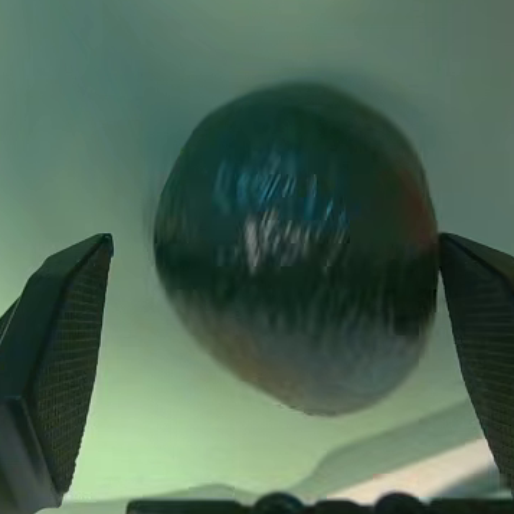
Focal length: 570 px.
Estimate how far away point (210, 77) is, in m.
0.118
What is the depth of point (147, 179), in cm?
12.8
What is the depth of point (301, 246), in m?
0.106
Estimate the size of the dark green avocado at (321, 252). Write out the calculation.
True span ≈ 6.3 cm
Edges: (173, 169), (433, 315)
Span in the image = √((433 - 173)² + (315 - 169)²) = 298 px
